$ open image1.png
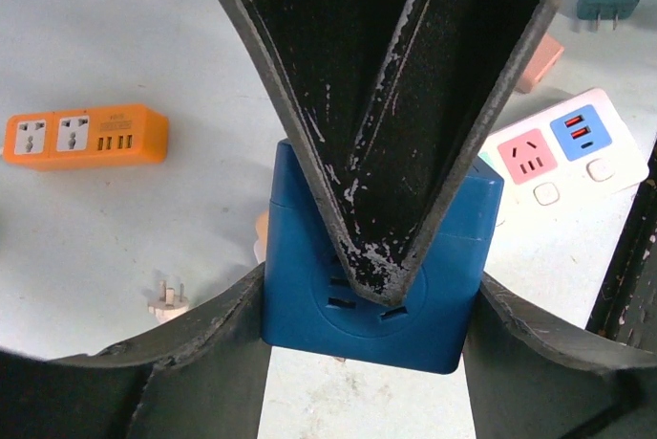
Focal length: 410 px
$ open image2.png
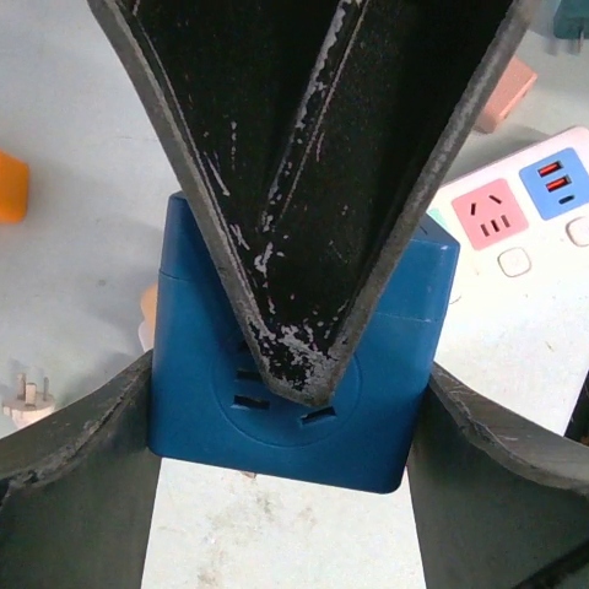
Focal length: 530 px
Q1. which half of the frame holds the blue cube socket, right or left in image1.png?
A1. right

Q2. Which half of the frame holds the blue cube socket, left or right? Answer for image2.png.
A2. right

